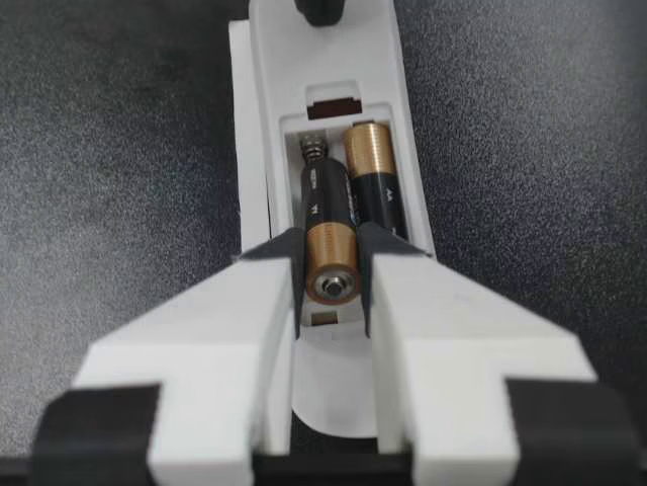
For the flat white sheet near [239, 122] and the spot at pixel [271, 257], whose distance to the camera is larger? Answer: flat white sheet near [239, 122]
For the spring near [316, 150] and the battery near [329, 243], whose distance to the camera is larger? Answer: spring
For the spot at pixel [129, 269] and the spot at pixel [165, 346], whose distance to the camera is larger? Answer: spot at pixel [129, 269]
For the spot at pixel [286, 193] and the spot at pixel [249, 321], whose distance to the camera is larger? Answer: spot at pixel [286, 193]
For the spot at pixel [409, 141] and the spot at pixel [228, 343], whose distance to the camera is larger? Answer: spot at pixel [409, 141]
